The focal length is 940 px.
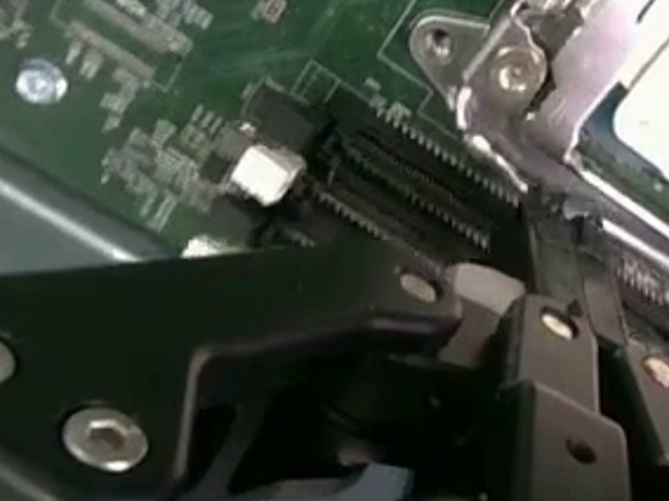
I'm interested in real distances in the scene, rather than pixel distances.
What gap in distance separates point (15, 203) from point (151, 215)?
0.023 metres

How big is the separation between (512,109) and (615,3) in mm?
24

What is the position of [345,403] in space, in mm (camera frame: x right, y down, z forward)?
(1, 17, 107)

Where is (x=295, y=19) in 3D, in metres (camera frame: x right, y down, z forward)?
(-0.006, -0.037, 0.158)

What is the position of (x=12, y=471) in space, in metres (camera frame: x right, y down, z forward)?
(-0.022, 0.016, 0.068)

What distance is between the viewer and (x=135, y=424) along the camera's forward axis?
0.076 meters

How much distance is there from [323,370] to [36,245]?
0.084 metres

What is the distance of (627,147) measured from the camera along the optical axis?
0.152m

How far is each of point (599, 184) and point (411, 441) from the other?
68mm

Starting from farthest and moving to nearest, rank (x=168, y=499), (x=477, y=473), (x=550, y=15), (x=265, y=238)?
1. (x=265, y=238)
2. (x=550, y=15)
3. (x=477, y=473)
4. (x=168, y=499)

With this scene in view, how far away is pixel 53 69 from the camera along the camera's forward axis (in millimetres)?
171

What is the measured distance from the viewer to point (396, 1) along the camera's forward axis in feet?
0.502

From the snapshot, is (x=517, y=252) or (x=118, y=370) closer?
(x=118, y=370)

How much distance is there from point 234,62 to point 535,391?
0.296 feet

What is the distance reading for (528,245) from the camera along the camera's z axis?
14.1 centimetres

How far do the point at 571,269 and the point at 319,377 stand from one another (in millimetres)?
50

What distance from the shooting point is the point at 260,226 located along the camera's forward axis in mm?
163

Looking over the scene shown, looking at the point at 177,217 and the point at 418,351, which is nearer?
the point at 418,351

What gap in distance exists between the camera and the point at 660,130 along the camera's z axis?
146 millimetres

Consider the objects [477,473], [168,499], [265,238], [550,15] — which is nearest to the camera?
[168,499]

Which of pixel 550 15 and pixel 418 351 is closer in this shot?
pixel 418 351

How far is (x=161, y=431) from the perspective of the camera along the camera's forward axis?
76 mm

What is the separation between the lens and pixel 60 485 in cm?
6.8
